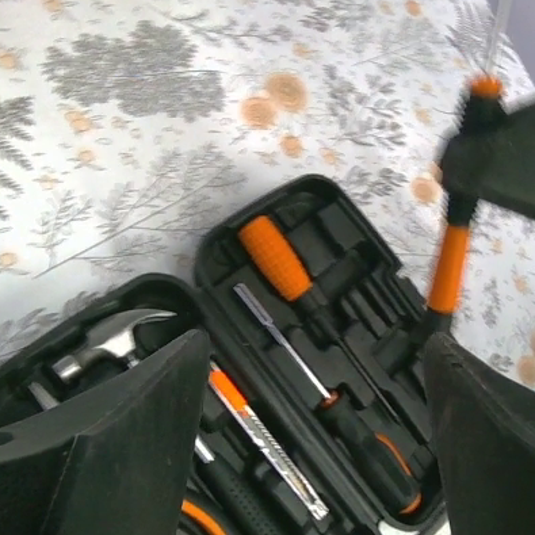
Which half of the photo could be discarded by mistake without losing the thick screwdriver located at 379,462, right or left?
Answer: Left.
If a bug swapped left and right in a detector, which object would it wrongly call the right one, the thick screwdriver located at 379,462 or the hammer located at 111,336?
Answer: The hammer.
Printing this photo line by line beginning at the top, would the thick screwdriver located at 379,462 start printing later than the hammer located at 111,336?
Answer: Yes.
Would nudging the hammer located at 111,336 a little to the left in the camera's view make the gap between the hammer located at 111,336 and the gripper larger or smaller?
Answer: Larger.
